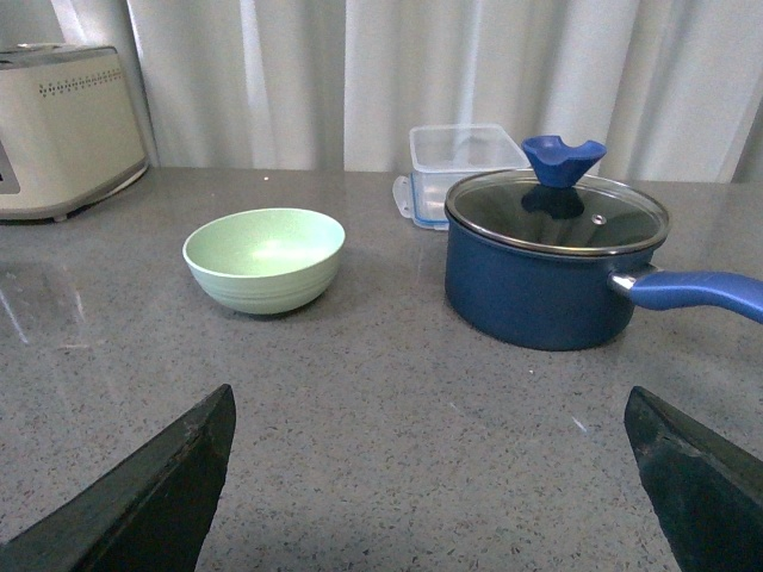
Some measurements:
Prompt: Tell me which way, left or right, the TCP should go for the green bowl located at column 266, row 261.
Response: left

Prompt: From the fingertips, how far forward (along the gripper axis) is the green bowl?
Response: 33.4 centimeters

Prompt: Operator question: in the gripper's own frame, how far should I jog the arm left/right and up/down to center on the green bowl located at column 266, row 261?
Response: left 12.0 centimeters; down 13.4 centimeters

